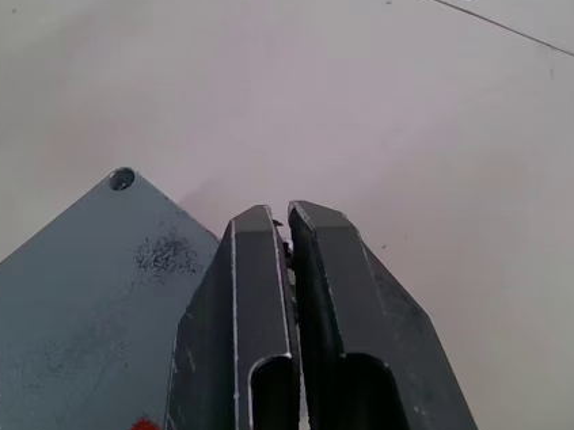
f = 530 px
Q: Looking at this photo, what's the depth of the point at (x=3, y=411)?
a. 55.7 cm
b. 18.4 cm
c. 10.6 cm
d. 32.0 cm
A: c
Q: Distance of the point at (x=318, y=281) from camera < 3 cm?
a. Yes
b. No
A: b
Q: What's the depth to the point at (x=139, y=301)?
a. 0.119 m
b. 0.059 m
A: a
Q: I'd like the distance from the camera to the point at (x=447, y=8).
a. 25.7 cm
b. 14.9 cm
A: a
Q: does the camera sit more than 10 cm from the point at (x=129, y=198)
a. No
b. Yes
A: b
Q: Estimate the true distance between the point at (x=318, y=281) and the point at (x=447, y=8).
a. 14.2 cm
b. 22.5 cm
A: b
